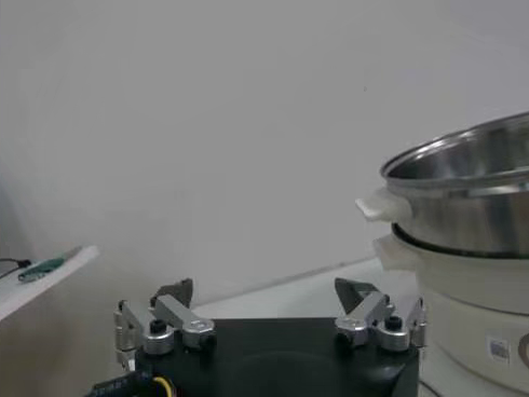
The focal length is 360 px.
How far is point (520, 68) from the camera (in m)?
0.622
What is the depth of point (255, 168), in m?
0.707
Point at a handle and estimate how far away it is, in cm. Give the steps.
Position in the image: (385, 207)
Endpoints: (356, 204), (409, 204)
Apparent span = 409 - 356 = 53 px
Physical span ~ 5.9 cm
Depth = focal length * physical span / apparent span = 360 * 5.9 / 53 = 40.1 cm
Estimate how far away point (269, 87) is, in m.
0.671
